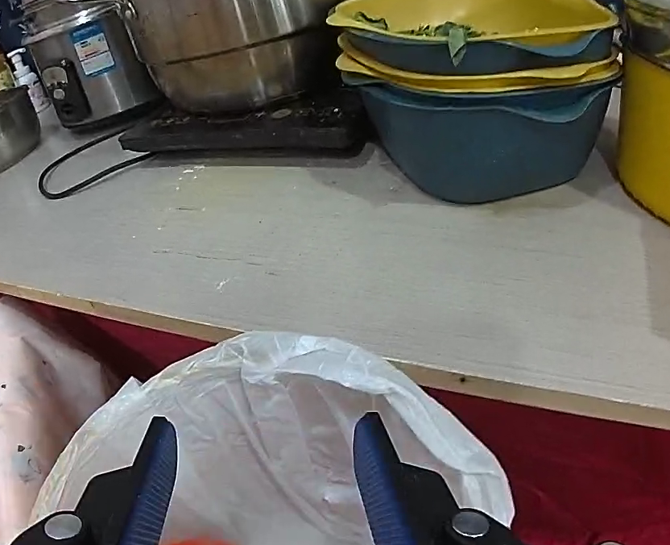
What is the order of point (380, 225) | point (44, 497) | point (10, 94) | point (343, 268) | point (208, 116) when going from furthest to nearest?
point (10, 94), point (208, 116), point (380, 225), point (343, 268), point (44, 497)

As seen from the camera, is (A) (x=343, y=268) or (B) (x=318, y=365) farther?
(A) (x=343, y=268)

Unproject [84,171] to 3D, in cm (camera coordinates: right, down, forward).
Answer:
(-31.9, -13.6, 57.7)

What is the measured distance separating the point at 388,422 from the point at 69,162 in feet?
1.941

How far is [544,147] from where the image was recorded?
332 millimetres

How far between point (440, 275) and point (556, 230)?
101 mm

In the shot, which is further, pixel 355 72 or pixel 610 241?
pixel 355 72

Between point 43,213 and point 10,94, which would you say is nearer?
point 43,213

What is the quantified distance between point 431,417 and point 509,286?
11.1 cm

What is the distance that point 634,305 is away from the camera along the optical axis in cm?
27.3

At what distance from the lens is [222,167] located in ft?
1.631

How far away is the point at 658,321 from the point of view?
0.259m

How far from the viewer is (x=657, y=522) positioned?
426 mm

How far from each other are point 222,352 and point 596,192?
0.318m

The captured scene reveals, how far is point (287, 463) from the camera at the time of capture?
1.116 ft

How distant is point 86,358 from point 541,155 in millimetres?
458

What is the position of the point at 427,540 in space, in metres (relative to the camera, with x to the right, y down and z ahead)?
(0.017, 0.044, 0.074)

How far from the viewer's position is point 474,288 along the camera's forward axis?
0.306 meters

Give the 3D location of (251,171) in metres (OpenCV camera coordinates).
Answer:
(-0.080, -0.100, 0.478)

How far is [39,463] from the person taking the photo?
29.2 centimetres

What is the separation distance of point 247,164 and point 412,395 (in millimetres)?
329

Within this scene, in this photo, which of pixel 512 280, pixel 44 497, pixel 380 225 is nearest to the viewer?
pixel 44 497

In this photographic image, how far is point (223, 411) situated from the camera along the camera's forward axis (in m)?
0.315
